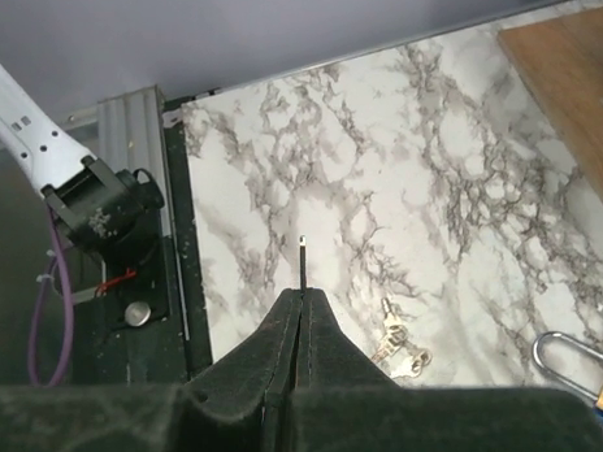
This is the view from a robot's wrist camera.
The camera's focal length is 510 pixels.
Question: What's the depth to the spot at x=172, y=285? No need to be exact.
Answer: 60cm

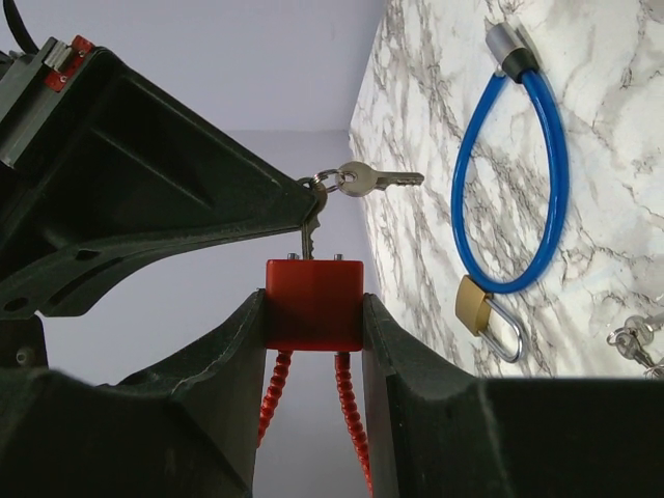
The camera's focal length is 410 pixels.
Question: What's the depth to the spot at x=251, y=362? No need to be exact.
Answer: 11cm

